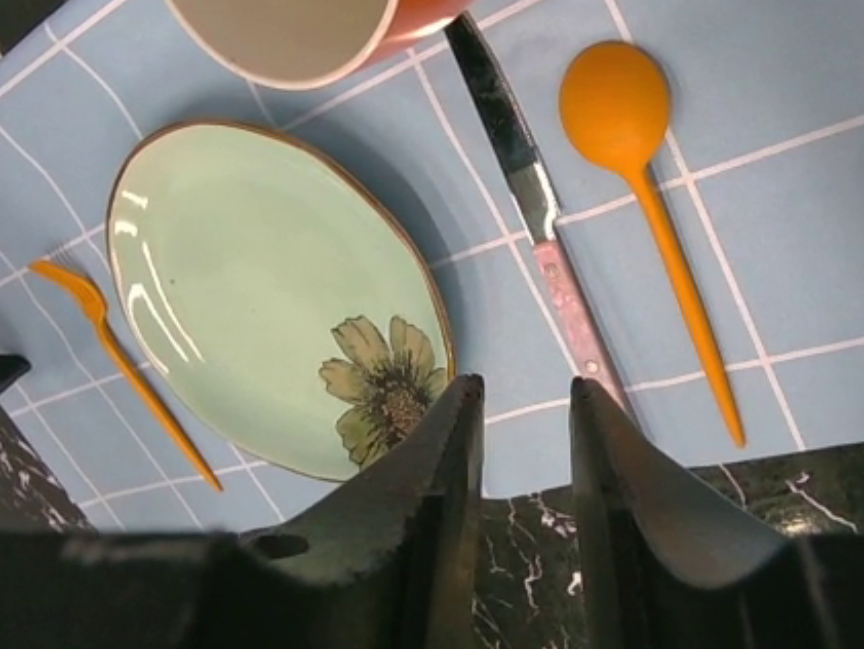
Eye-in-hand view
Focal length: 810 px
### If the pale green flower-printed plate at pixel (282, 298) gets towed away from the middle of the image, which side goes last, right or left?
Right

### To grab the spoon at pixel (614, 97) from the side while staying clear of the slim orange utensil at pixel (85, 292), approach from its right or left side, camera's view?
Right

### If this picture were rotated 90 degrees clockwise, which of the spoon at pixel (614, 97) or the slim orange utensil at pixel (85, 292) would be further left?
The slim orange utensil

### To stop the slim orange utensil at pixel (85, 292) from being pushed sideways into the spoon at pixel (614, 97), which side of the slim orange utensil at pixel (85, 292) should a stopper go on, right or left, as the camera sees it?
Right

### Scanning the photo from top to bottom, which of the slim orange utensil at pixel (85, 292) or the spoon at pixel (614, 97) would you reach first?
The spoon

